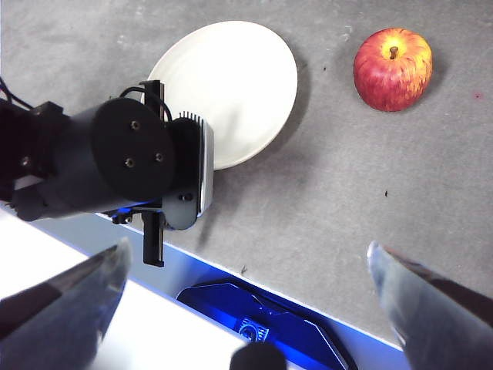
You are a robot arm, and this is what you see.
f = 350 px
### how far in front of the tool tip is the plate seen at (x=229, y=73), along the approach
around 34.9 centimeters

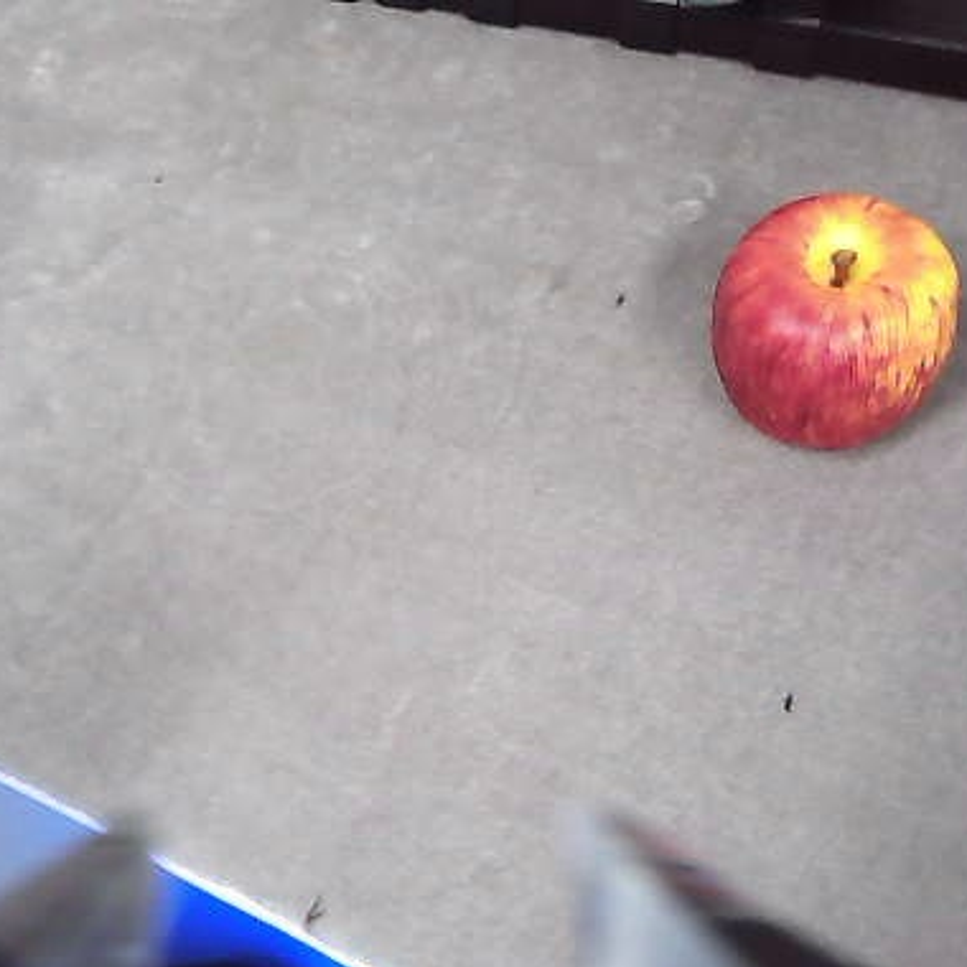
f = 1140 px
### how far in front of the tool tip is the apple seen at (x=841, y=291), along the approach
around 22.7 centimeters

